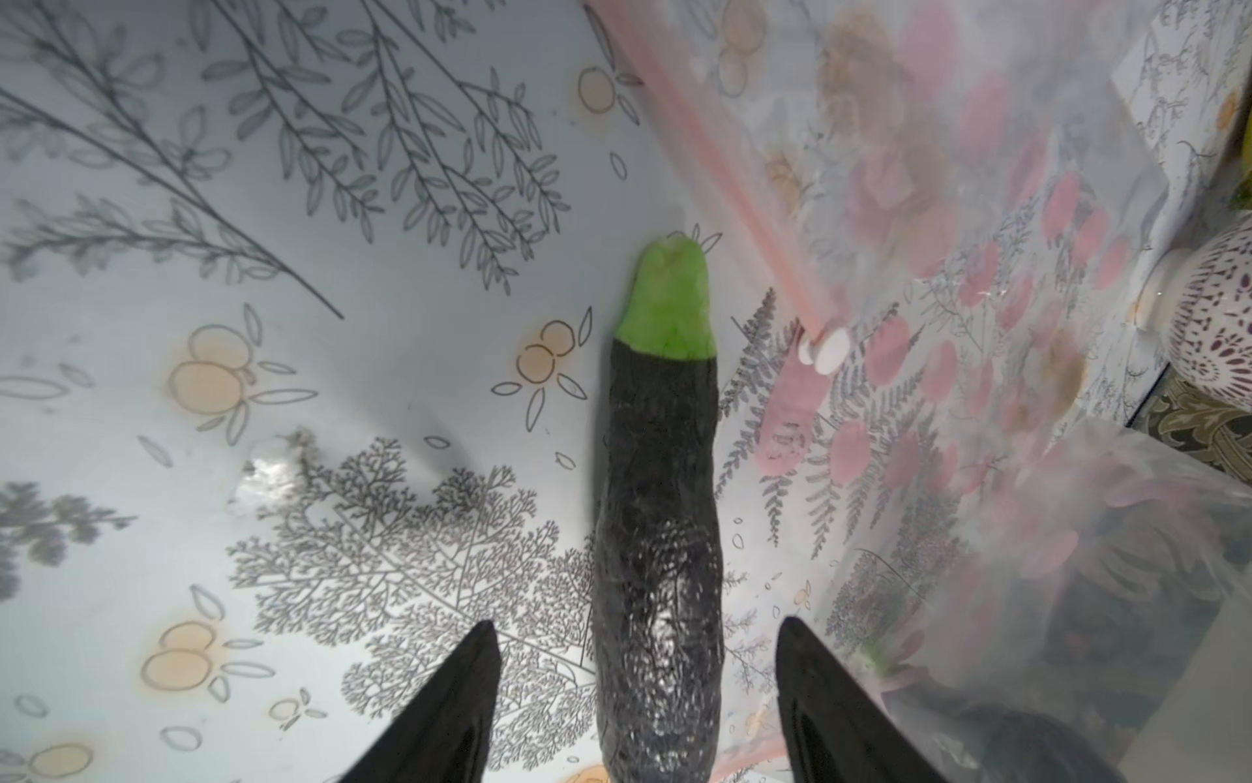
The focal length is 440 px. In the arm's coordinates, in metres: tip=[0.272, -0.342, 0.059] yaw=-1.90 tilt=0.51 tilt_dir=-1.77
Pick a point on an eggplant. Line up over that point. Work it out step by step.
Eggplant: pixel (660, 508)
Going straight down, the gripper lands at: (566, 526)
Offset right in the image ~ 0.015 m
Offset up in the image ~ 0.018 m
Image right, in the arm's axes = (cos(yaw), sin(yaw)) = (cos(-1.90), sin(-1.90)) = (-0.323, -0.946)
Image up, in the arm's axes = (-sin(yaw), cos(yaw)) = (0.946, -0.323)
Move = offset right * image right + offset up * image up = 0.015 * (-0.323, -0.946) + 0.018 * (0.946, -0.323) = (0.012, -0.020) m
New position = tip + move = (0.272, -0.342) + (0.012, -0.020) = (0.284, -0.362) m
Distance to move = sqrt(0.012**2 + (-0.020)**2) = 0.023 m
Lined up before the move (within 0.02 m)? 0.023 >= 0.02, so no
